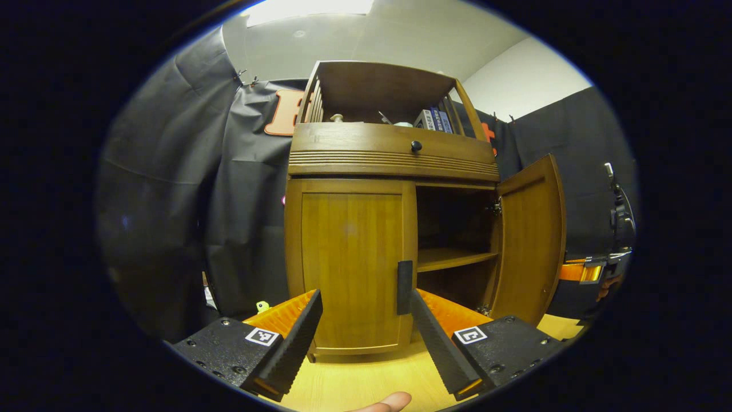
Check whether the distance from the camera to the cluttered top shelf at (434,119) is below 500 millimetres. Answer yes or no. No.
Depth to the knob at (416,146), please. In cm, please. 34.7 centimetres.
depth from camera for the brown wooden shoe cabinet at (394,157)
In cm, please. 35.5 centimetres.
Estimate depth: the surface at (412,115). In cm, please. 74.1 centimetres.
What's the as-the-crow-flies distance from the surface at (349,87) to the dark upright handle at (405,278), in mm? 758 millimetres.
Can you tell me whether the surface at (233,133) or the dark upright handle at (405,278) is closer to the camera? The dark upright handle at (405,278).
